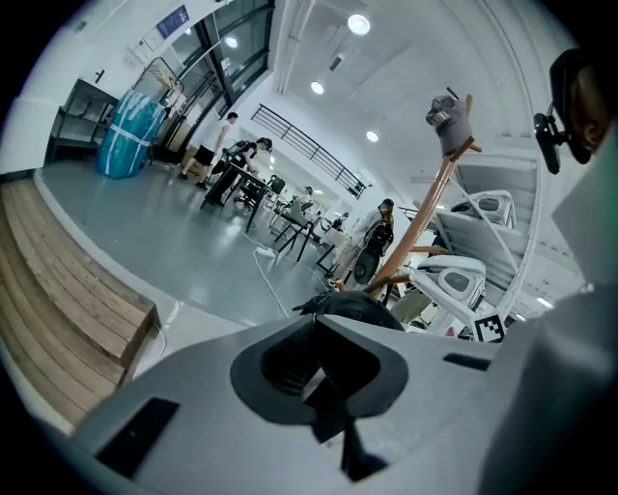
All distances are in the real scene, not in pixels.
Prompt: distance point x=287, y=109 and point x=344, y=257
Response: The distance is about 5.69 m.

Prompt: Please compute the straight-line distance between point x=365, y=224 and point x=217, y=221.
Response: Roughly 1.95 m in a straight line.

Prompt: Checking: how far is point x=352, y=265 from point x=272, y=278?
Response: Roughly 1.08 m in a straight line.

